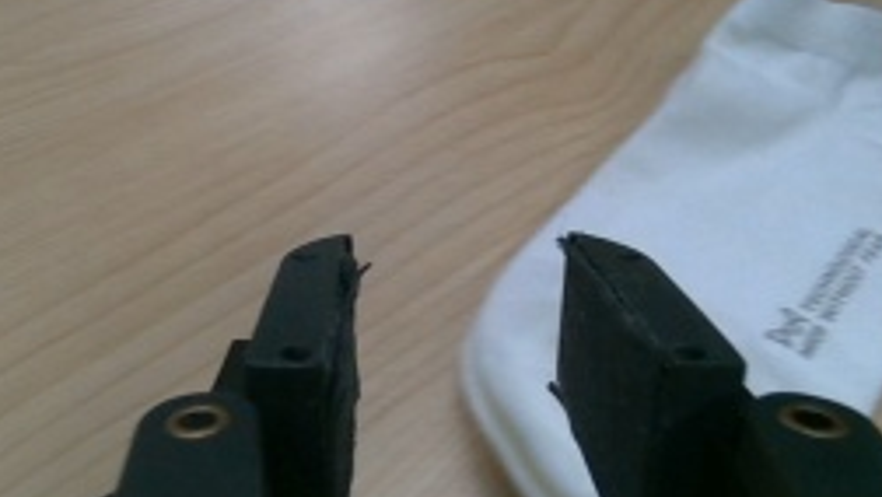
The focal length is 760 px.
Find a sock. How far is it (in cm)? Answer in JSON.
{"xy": [806, 180], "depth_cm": 19.6}
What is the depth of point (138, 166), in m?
0.22
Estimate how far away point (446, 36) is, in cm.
25.0
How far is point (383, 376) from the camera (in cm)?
17.5
